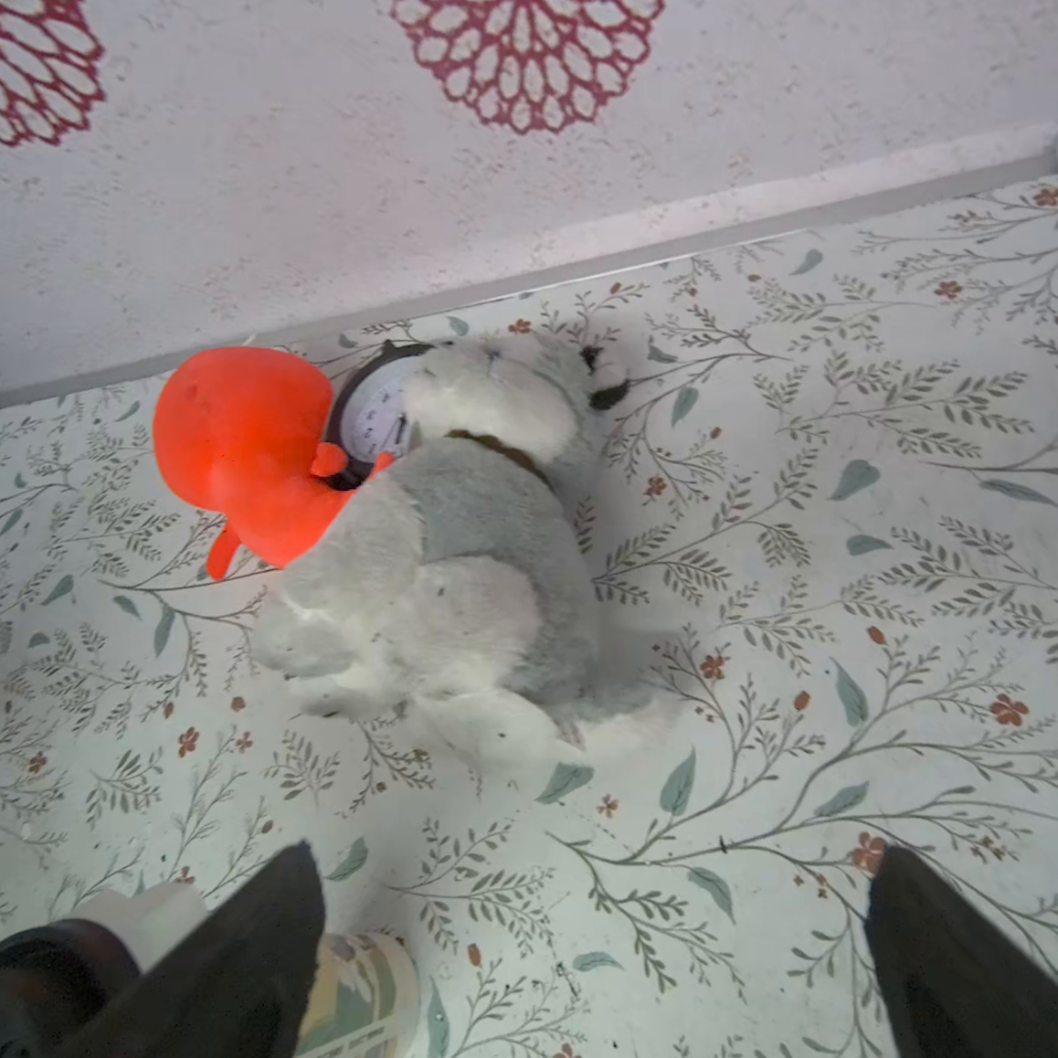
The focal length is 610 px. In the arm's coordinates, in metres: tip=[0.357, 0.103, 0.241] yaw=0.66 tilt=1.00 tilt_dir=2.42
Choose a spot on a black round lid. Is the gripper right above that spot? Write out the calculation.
Black round lid: pixel (40, 984)
Going straight down, the gripper lands at: (735, 900)
Gap right in the picture ≈ -0.189 m
Gap up in the picture ≈ -0.024 m
Picture right, in the arm's axes = (cos(yaw), sin(yaw)) = (cos(0.66), sin(0.66)) = (0.790, 0.613)
Picture up, in the arm's axes = (-sin(yaw), cos(yaw)) = (-0.613, 0.790)
Move = gap right × picture right + gap up × picture up = -0.189 × (0.790, 0.613) + (-0.024) × (-0.613, 0.790) = (-0.135, -0.135) m
Goal = tip + move = (0.357, 0.103) + (-0.135, -0.135) = (0.222, -0.032) m
Distance to move = √((-0.135)² + (-0.135)²) = 0.191 m
Lined up (within 0.02 m)? 0.191 ≥ 0.02, so no
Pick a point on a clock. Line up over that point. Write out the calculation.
Clock: pixel (369, 420)
Going straight down, the gripper lands at: (735, 900)
Gap right in the picture ≈ -0.233 m
Gap up in the picture ≈ 0.285 m
Picture right, in the arm's axes = (cos(yaw), sin(yaw)) = (cos(0.66), sin(0.66)) = (0.790, 0.613)
Picture up, in the arm's axes = (-sin(yaw), cos(yaw)) = (-0.613, 0.790)
Move = gap right × picture right + gap up × picture up = -0.233 × (0.790, 0.613) + 0.285 × (-0.613, 0.790) = (-0.359, 0.082) m
Goal = tip + move = (0.357, 0.103) + (-0.359, 0.082) = (-0.002, 0.185) m
Distance to move = √((-0.359)² + 0.082²) = 0.368 m
Lined up before moving (within 0.02 m)? 0.368 ≥ 0.02, so no
